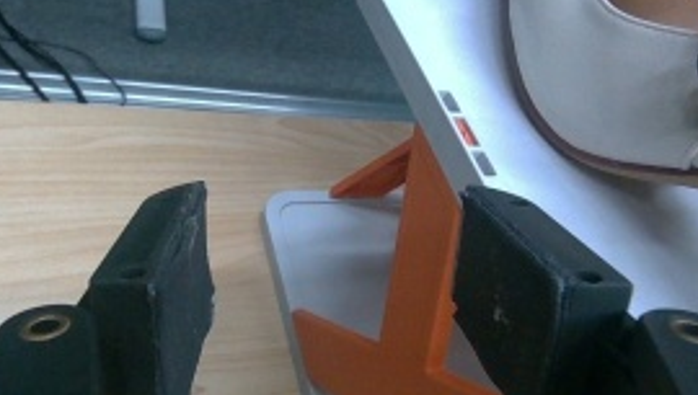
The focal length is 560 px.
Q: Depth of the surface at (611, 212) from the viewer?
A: approx. 18.3 cm
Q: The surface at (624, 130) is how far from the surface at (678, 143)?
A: approx. 1.5 cm
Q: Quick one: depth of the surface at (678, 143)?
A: approx. 16.1 cm
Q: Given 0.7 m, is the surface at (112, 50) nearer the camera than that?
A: no
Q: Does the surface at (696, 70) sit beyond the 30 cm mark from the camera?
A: no
